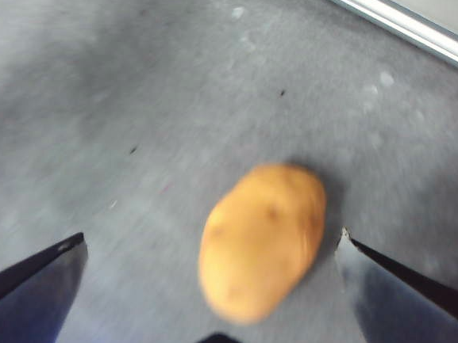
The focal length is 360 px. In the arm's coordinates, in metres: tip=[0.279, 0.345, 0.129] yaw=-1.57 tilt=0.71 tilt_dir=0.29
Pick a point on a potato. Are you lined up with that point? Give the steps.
Potato: pixel (262, 240)
Where the gripper would land, going straight down: (237, 255)
Error right in the picture ≈ 0.013 m
Error up in the picture ≈ 0.008 m
Picture right, in the arm's axes = (cos(yaw), sin(yaw)) = (cos(-1.57), sin(-1.57)) = (0.001, -1.000)
Picture up, in the arm's axes = (-sin(yaw), cos(yaw)) = (1.000, 0.001)
Move = error right × picture right + error up × picture up = 0.013 × (0.001, -1.000) + 0.008 × (1.000, 0.001) = (0.008, -0.013) m
Target = tip + move = (0.279, 0.345) + (0.008, -0.013) = (0.287, 0.332) m
Distance to move = √(0.008² + (-0.013)²) = 0.015 m
Lined up (within 0.02 m)? 0.015 < 0.02, so yes
